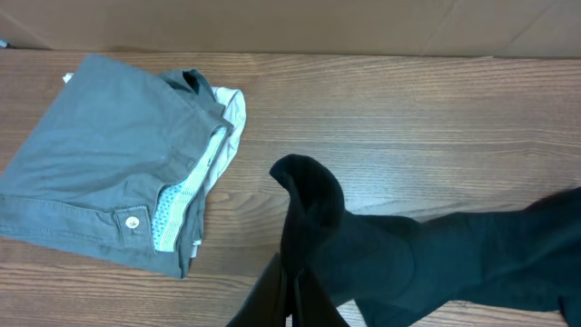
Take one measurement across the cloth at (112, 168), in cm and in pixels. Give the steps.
Actual size ≈ 26.4 cm
Edge pixels: (92, 256), (135, 68)
Apparent size = sqrt((135 - 92)^2 + (256 - 68)^2) = 193 px
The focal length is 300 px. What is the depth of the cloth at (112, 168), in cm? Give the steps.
Depth = focal length * actual size / apparent size = 300 * 26.4 / 193 = 41.0 cm
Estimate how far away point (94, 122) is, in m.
0.405
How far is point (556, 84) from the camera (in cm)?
50.3
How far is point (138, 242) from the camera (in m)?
0.372
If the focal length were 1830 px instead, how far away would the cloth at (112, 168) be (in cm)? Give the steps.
Depth = focal length * actual size / apparent size = 1830 * 26.4 / 193 = 250.3 cm
